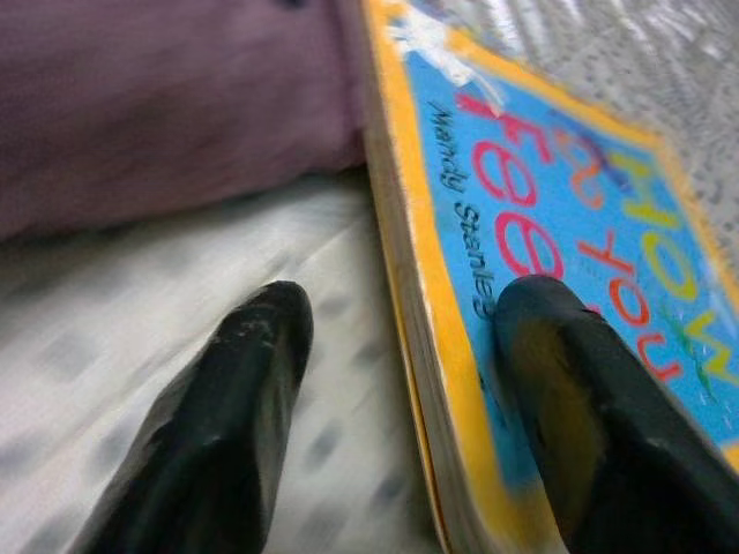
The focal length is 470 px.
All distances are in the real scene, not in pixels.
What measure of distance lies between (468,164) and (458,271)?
39 mm

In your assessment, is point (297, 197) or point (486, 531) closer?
point (486, 531)

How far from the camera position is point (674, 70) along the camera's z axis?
33.1 cm

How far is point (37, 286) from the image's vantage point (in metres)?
0.095

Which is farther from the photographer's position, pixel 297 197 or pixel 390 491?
pixel 297 197

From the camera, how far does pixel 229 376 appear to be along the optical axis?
0.068 m

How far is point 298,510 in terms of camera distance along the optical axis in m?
0.093

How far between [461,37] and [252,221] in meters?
0.109

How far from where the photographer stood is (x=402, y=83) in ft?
0.440

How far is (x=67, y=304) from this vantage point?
95 mm

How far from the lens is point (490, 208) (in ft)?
0.432

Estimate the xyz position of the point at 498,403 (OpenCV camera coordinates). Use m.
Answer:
(0.026, 0.026, 0.098)

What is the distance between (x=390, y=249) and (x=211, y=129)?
0.162 feet

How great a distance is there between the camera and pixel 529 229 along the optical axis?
138 mm

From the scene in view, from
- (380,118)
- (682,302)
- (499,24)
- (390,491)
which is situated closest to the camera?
(390,491)

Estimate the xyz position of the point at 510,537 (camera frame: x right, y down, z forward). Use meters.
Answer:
(0.025, 0.047, 0.084)

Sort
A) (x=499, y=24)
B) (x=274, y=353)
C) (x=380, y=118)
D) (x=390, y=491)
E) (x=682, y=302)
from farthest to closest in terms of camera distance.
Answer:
1. (x=499, y=24)
2. (x=682, y=302)
3. (x=380, y=118)
4. (x=390, y=491)
5. (x=274, y=353)

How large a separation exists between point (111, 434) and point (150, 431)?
0.089 feet

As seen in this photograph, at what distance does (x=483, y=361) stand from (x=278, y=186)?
2.75 inches

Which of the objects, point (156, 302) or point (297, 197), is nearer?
point (156, 302)

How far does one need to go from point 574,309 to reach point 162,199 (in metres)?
0.085

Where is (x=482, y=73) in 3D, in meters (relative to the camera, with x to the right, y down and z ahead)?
(0.040, -0.073, 0.168)

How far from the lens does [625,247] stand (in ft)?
0.543
